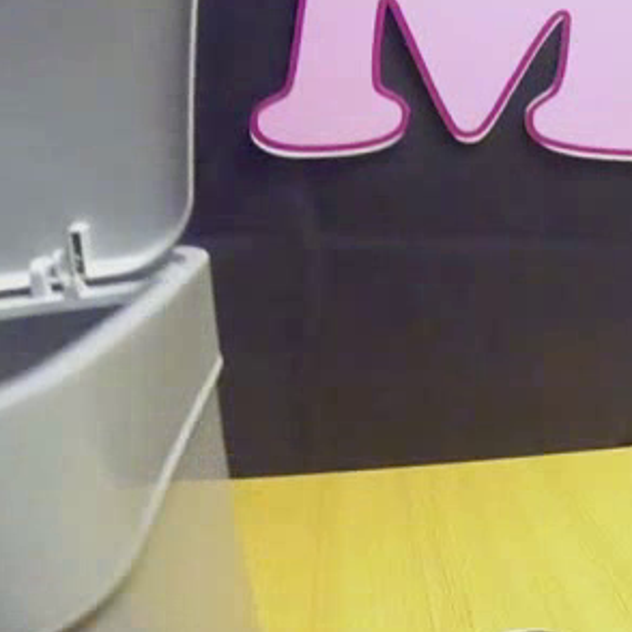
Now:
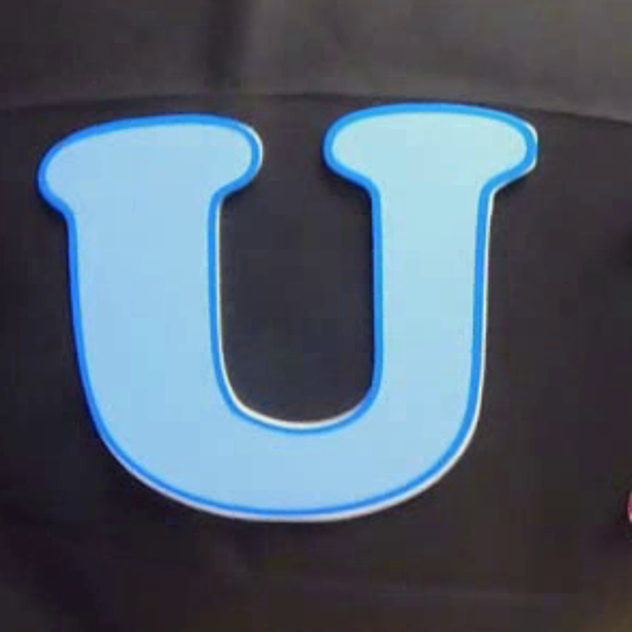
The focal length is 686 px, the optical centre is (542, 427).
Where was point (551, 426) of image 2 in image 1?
hidden
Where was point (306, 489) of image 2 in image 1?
out of view
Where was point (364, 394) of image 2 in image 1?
hidden
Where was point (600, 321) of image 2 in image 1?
out of view
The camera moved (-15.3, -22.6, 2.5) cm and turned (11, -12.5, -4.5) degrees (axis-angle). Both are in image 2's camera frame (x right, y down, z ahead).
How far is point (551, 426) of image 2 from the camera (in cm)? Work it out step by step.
In image 1: hidden, so can't triangulate
Depth by eye ≈ 46.5 cm
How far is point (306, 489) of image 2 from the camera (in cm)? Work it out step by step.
In image 1: out of view, so can't triangulate
Depth by eye ≈ 46.9 cm
